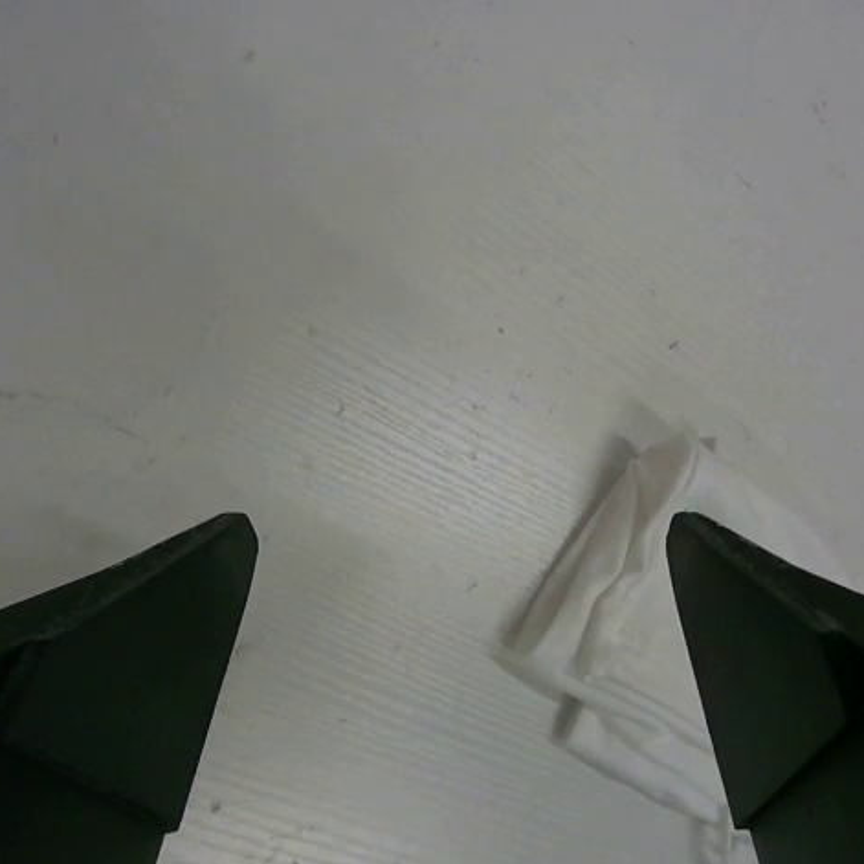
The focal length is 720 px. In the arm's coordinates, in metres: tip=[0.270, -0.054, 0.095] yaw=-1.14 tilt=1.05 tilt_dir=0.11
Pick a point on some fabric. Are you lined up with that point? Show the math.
Fabric: pixel (597, 642)
Going straight down, the gripper lands at: (337, 524)
Offset right in the image ≈ 0.092 m
Offset up in the image ≈ -0.044 m
Image right, in the arm's axes = (cos(yaw), sin(yaw)) = (cos(-1.14), sin(-1.14)) = (0.418, -0.909)
Image up, in the arm's axes = (-sin(yaw), cos(yaw)) = (0.909, 0.418)
Move = offset right × image right + offset up × image up = 0.092 × (0.418, -0.909) + (-0.044) × (0.909, 0.418) = (-0.002, -0.102) m
Target = tip + move = (0.270, -0.054) + (-0.002, -0.102) = (0.268, -0.156) m
Distance to move = √((-0.002)² + (-0.102)²) = 0.102 m
Lined up (within 0.02 m)? 0.102 ≥ 0.02, so no
